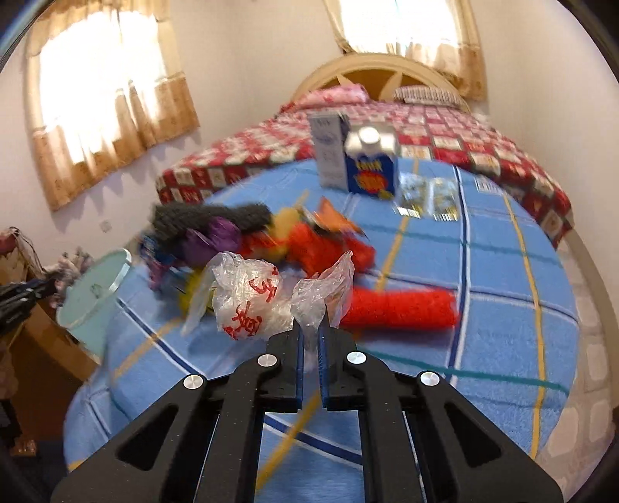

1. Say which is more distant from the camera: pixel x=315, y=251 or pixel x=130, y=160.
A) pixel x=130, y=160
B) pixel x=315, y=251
A)
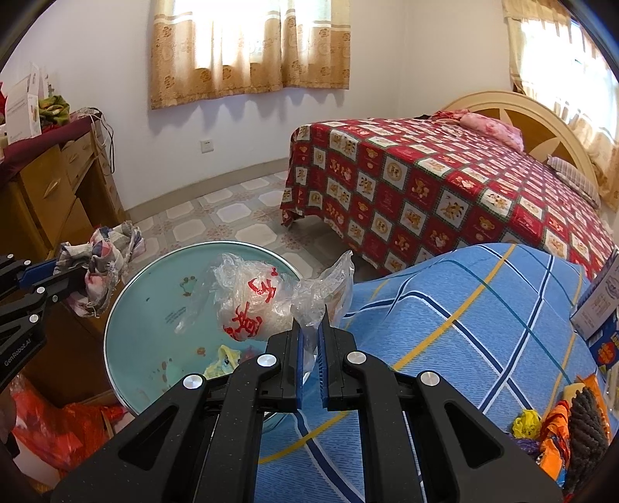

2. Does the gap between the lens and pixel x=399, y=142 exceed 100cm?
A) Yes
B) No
B)
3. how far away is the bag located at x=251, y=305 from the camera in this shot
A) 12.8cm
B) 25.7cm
A)
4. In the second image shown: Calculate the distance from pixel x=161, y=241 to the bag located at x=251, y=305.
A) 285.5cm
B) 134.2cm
B)
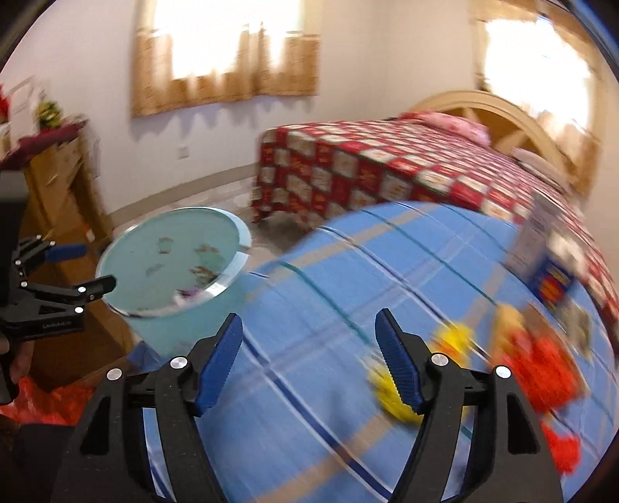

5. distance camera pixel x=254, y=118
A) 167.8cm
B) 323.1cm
A)
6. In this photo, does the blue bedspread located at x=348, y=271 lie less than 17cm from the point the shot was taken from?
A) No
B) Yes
A)
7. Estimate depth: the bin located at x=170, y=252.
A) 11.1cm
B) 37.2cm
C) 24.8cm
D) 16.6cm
B)
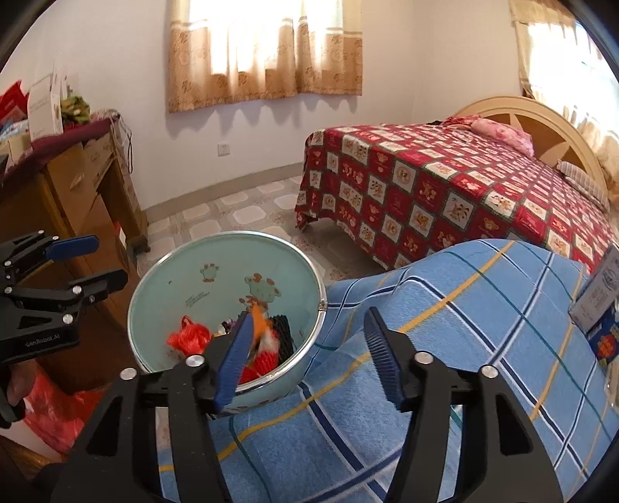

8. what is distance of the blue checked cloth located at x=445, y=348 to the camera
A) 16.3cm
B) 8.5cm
A)
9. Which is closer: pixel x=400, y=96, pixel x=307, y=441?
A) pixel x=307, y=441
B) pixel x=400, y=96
A)
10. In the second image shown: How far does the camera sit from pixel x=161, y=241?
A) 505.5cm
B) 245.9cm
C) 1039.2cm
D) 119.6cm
D)
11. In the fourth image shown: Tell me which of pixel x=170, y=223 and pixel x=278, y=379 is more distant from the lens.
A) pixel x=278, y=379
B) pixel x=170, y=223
B)
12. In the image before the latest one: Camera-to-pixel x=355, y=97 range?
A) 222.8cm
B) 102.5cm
A)
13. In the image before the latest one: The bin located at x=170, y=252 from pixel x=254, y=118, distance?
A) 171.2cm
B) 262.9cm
A)
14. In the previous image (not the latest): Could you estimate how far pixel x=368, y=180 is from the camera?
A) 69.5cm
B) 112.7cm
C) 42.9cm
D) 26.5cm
A)
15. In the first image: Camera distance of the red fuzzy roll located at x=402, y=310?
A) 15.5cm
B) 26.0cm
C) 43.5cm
A)
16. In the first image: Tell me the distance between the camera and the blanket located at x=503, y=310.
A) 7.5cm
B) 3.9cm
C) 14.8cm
C)
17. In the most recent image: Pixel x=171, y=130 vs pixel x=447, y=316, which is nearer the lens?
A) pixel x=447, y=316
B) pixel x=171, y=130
A)
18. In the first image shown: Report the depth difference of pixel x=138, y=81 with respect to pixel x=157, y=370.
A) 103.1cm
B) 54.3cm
A)
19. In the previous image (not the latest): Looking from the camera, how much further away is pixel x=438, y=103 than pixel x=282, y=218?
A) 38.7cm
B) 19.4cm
A)
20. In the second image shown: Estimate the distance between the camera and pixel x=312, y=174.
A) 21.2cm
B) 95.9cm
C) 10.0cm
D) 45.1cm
B)
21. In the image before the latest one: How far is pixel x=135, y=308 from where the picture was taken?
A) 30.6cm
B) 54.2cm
A)
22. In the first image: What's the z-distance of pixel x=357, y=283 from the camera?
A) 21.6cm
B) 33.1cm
A)
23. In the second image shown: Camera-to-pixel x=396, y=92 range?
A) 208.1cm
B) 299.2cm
A)
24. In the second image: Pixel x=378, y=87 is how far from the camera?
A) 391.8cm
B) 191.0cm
B)
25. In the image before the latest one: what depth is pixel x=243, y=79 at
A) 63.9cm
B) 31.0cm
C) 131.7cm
C)
